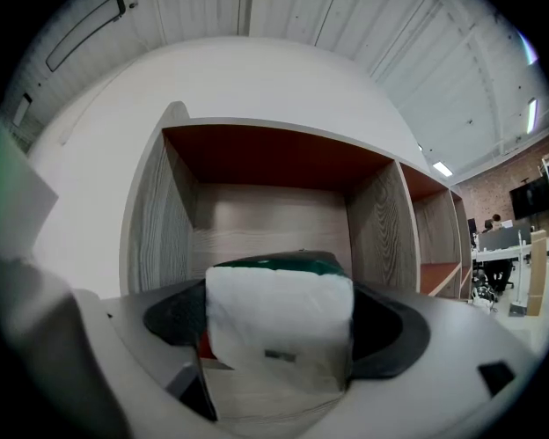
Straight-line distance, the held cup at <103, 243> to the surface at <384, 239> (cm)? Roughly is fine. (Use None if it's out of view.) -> None
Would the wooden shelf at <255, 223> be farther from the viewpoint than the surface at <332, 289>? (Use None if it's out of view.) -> yes
